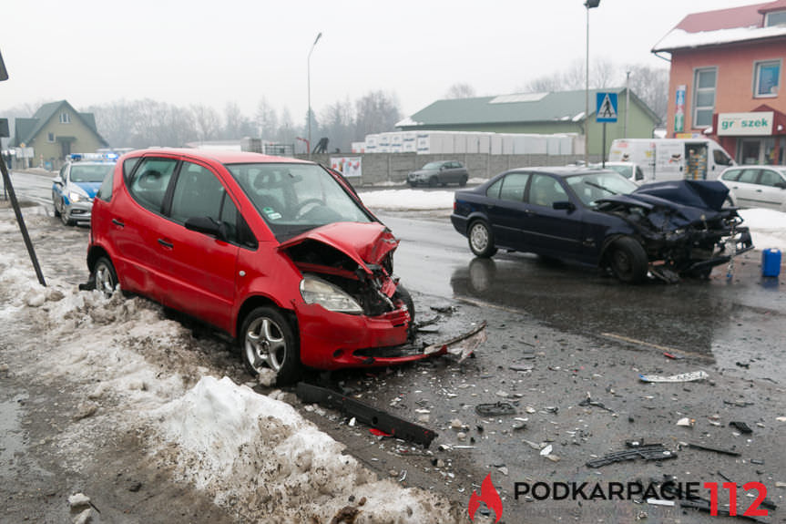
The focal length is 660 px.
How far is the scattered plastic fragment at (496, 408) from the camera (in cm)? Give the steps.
Endpoints: (475, 410), (515, 407)
True span ≈ 29.8 cm
Span in the image = √((515 − 475)² + (410 − 407)²) = 40 px
Depth = focal length × true span ÷ span in the image = 660 × 29.8 ÷ 40 = 491.7 cm
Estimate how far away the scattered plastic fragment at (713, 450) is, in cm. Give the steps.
Endpoints: (686, 444), (741, 455)
True span ≈ 35.6 cm
Span in the image = √((741 − 686)² + (455 − 444)²) = 56 px
Depth = focal length × true span ÷ span in the image = 660 × 35.6 ÷ 56 = 419.6 cm
